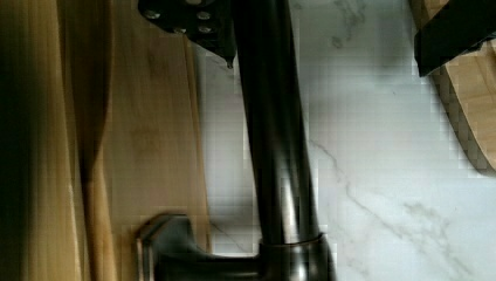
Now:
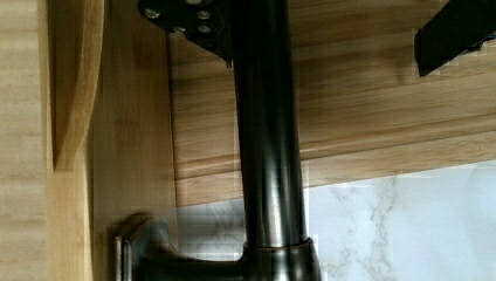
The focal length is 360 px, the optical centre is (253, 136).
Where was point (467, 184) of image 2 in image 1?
out of view
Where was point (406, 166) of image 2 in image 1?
out of view
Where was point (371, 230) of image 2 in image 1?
out of view
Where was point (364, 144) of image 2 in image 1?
out of view
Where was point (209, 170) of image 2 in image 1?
out of view
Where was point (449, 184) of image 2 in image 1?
out of view
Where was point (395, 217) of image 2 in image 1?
out of view
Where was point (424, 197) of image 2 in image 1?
out of view
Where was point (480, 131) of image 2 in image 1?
out of view
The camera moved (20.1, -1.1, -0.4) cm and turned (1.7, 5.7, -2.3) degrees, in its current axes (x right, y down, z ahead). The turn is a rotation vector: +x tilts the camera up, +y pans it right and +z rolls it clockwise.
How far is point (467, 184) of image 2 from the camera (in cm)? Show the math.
In image 1: out of view, so can't triangulate
Depth ≈ 20.8 cm
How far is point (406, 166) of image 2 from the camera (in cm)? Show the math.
In image 1: out of view, so can't triangulate
Depth ≈ 19.6 cm
